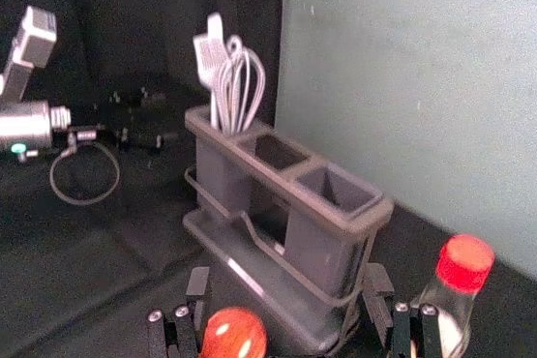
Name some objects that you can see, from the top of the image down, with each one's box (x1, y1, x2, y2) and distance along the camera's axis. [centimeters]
1. white cable: [213, 36, 266, 135]; 40.2 cm
2. gray utensil holder: [184, 106, 393, 350]; 28.8 cm

